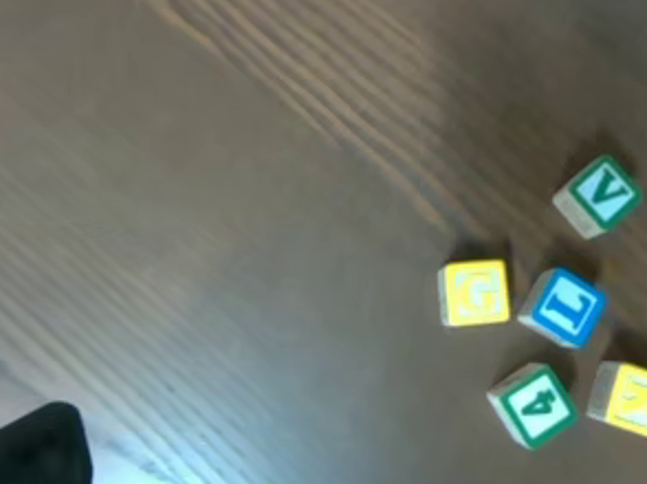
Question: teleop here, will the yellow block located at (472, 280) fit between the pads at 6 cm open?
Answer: Yep

